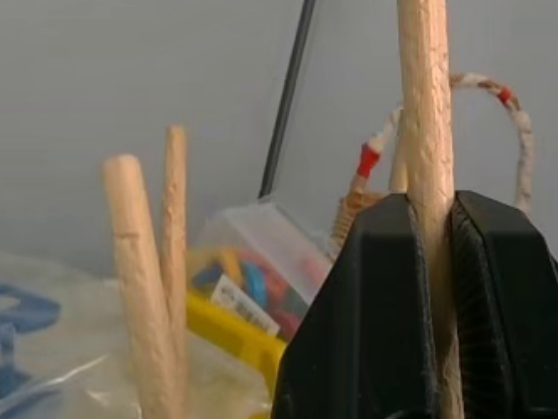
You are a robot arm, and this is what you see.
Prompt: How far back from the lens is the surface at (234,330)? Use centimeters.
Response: Maybe 41.3 centimeters.

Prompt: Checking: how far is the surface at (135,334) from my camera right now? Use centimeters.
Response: I'd say 12.4 centimeters.

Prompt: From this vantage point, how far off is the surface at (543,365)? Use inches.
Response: It's roughly 2.4 inches from the lens.

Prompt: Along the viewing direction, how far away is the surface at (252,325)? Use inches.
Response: 16.4 inches from the camera.

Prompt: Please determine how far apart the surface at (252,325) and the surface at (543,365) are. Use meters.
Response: 0.362 meters or so.

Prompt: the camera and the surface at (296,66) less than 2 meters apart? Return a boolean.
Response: true

